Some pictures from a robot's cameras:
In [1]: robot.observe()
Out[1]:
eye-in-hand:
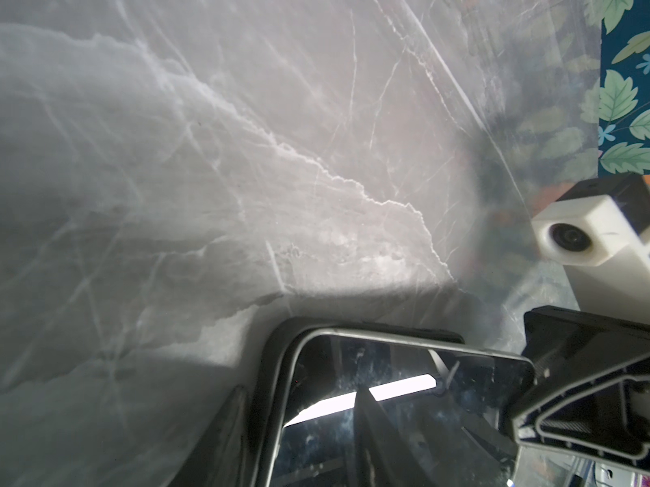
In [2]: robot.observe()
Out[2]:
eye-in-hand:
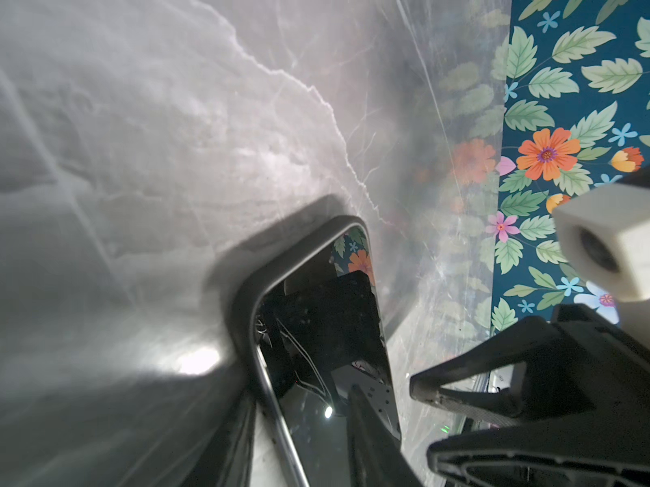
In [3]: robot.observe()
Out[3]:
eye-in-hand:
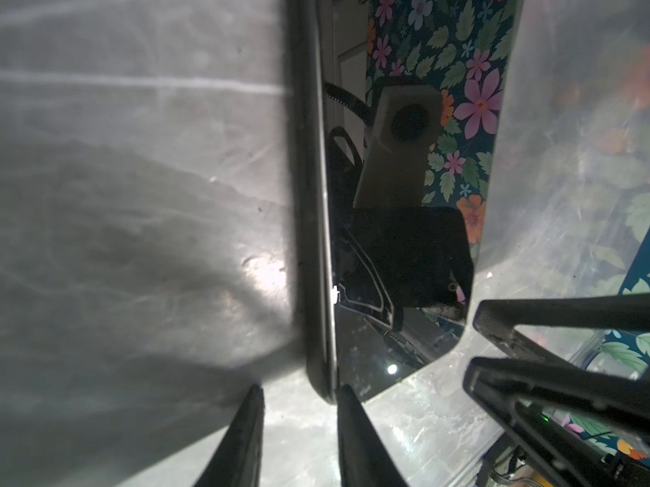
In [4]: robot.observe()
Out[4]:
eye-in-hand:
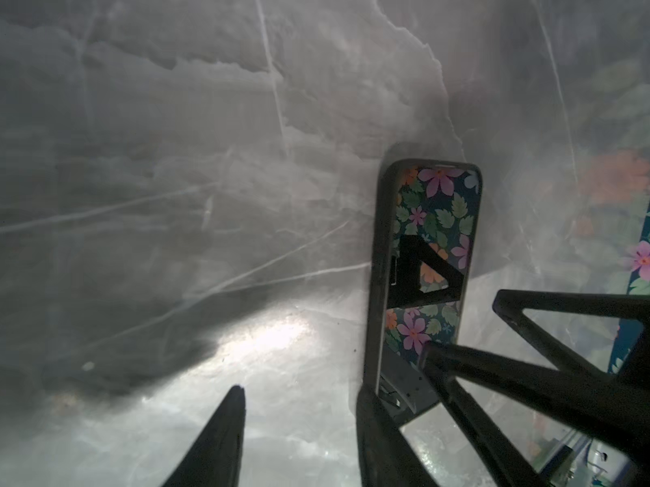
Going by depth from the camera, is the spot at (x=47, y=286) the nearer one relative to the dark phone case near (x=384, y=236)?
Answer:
yep
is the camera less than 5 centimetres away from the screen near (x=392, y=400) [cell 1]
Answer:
nope
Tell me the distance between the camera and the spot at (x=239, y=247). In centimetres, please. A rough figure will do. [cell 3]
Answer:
7 centimetres
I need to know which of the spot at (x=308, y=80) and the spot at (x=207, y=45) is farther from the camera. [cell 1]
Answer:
the spot at (x=308, y=80)
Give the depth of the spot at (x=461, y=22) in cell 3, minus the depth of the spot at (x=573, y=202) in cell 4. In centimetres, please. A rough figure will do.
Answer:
-21 centimetres
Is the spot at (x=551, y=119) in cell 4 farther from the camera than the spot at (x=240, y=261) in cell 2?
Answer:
yep
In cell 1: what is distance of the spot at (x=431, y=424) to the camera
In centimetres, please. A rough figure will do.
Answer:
13 centimetres
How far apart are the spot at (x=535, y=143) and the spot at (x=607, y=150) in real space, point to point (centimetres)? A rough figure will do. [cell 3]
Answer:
13 centimetres
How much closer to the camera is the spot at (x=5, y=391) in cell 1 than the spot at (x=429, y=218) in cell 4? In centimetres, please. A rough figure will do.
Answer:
10 centimetres
